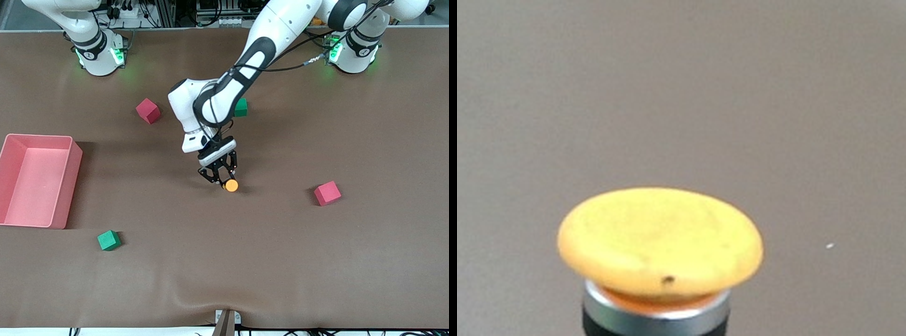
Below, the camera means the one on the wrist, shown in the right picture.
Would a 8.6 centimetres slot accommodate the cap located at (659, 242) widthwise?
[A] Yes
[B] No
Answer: [A] Yes
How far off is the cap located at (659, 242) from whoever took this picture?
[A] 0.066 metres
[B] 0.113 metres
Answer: [B] 0.113 metres
